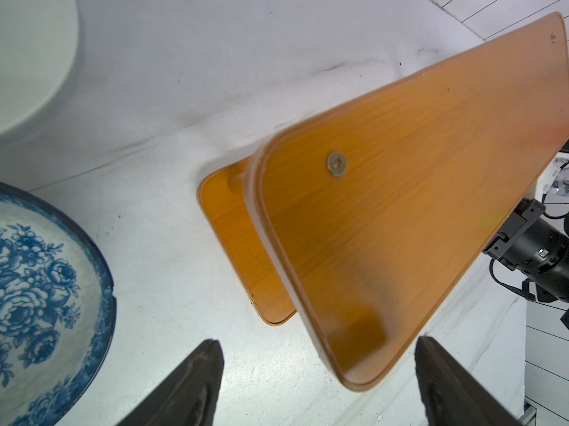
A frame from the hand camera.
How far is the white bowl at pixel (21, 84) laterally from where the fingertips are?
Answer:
About 16.6 centimetres to the left, I think.
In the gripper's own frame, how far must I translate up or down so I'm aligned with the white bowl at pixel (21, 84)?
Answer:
It's 8.4 centimetres up in the gripper's frame.
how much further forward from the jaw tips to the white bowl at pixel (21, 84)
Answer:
It's 9.3 centimetres.
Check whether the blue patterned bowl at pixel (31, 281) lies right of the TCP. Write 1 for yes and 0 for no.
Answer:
0
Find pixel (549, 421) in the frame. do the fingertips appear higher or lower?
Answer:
In the frame, the fingertips appear higher than pixel (549, 421).
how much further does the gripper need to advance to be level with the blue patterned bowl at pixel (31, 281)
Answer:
4.3 centimetres forward.
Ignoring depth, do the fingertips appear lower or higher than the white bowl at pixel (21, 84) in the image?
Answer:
In the image, the fingertips appear lower than the white bowl at pixel (21, 84).
